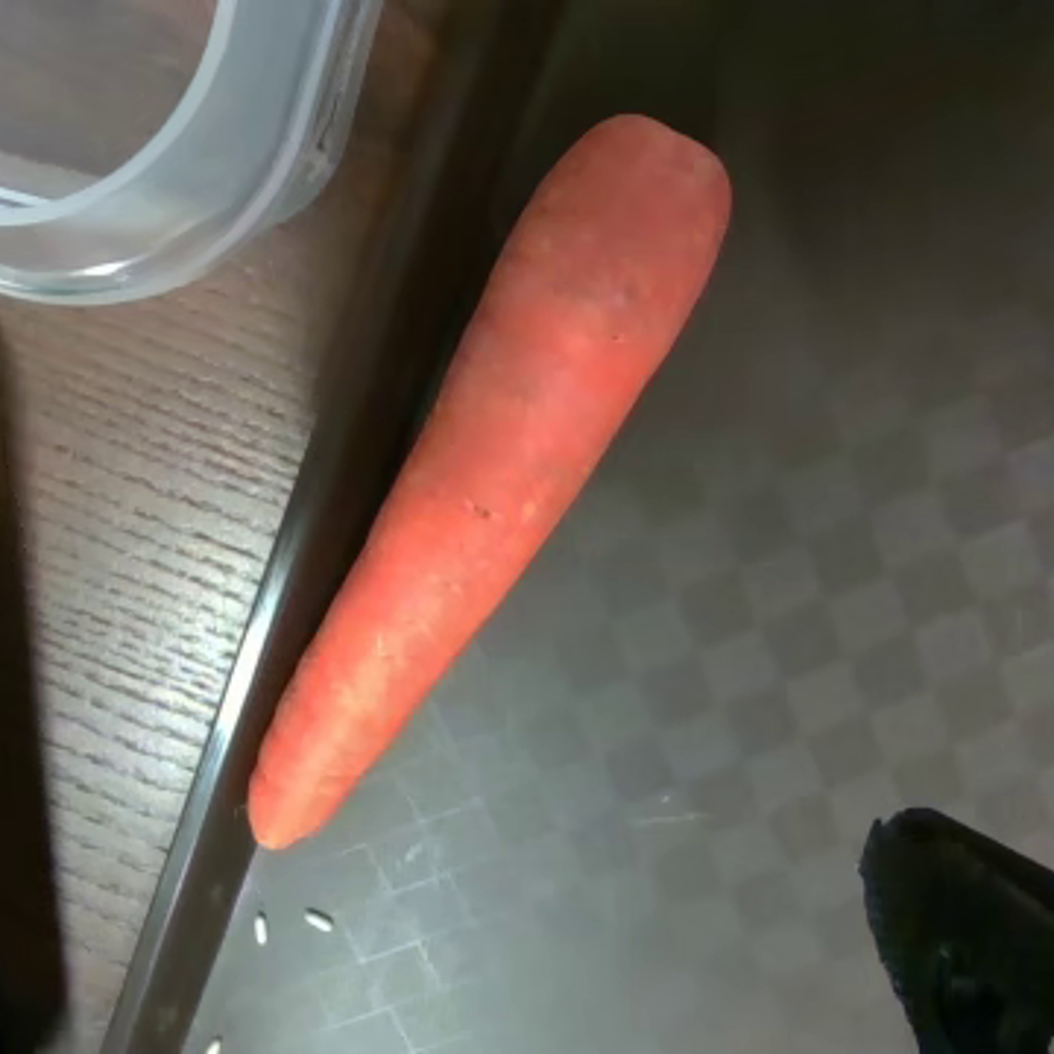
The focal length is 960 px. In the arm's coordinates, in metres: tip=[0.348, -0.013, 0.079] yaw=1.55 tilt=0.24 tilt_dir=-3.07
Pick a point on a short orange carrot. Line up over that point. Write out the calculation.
Short orange carrot: pixel (610, 250)
Spot straight below the gripper: (423, 650)
Error right in the picture ≈ 0.027 m
Error up in the picture ≈ 0.064 m
Picture right, in the arm's axes = (cos(yaw), sin(yaw)) = (cos(1.55), sin(1.55)) = (0.021, 1.000)
Picture up, in the arm's axes = (-sin(yaw), cos(yaw)) = (-1.000, 0.021)
Move = error right × picture right + error up × picture up = 0.027 × (0.021, 1.000) + 0.064 × (-1.000, 0.021) = (-0.063, 0.028) m
New position = tip + move = (0.348, -0.013) + (-0.063, 0.028) = (0.285, 0.015) m
Length of the move = √((-0.063)² + 0.028²) = 0.069 m
Lined up to begin with (within 0.02 m)? 0.069 ≥ 0.02, so no
